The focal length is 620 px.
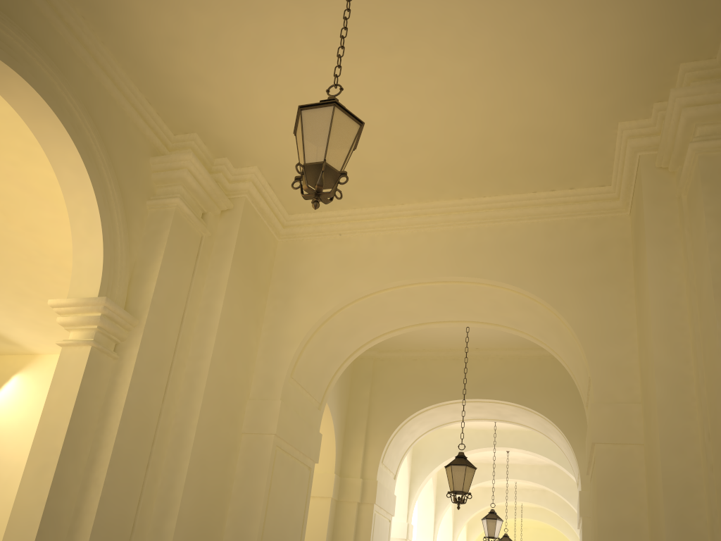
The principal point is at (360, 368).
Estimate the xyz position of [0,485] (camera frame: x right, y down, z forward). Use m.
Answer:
(-8.19, 2.65, 14.02)

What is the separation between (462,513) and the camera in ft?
77.2

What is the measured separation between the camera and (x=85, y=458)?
5.83 meters

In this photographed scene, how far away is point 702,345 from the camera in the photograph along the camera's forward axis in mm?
5125

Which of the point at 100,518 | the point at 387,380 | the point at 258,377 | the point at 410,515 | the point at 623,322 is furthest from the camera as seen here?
the point at 410,515

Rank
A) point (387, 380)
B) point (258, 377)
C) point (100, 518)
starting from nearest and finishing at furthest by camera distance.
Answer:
point (100, 518)
point (258, 377)
point (387, 380)

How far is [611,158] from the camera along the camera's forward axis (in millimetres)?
6715

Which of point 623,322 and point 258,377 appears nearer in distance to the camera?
point 623,322

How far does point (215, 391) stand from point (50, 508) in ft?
6.92

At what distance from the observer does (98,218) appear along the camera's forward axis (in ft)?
19.9

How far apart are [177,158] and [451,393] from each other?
22.3 feet

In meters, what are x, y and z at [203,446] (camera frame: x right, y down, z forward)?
(-1.70, 0.84, 6.68)

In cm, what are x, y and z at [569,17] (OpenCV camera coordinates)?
(178, -298, 524)

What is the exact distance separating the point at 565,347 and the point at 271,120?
434 cm

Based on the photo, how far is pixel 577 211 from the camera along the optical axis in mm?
7269

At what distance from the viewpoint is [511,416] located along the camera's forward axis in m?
12.1

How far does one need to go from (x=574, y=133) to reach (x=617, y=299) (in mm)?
1826

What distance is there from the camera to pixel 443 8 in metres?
5.29

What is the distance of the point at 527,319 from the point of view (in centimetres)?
783

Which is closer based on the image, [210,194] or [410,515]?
[210,194]

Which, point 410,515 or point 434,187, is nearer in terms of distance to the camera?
point 434,187

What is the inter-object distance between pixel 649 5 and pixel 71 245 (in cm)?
867

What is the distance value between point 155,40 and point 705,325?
18.4 feet
